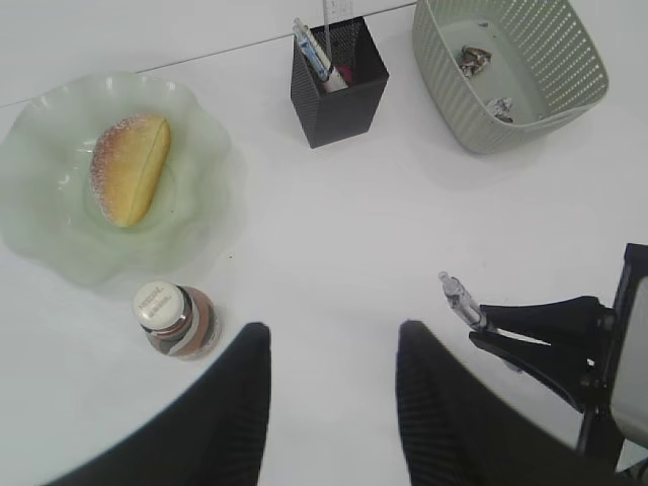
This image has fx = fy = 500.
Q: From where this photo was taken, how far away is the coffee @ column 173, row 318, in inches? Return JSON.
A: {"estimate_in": 13.2}
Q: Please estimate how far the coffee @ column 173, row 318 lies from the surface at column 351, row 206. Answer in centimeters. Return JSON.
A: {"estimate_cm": 26.1}
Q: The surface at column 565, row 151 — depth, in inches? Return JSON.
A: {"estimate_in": 23.4}
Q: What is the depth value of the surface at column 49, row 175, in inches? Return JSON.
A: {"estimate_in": 19.7}
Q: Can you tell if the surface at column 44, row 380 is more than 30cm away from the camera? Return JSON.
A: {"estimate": true}
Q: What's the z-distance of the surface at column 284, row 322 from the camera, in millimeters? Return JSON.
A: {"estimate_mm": 498}
